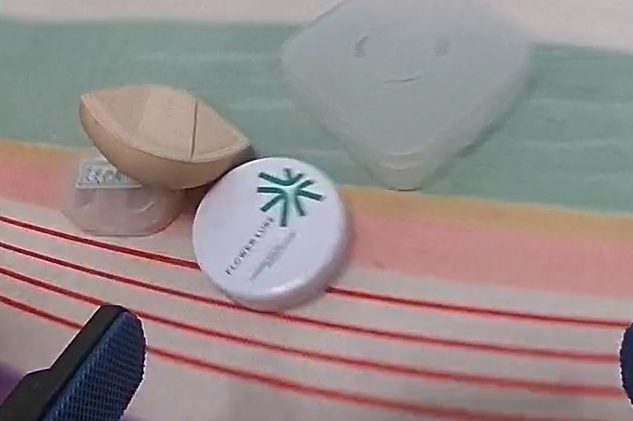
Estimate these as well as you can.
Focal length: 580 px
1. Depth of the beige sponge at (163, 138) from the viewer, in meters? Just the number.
0.200
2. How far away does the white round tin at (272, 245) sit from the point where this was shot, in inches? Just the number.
7.7
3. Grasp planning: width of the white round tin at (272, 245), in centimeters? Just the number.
5.6
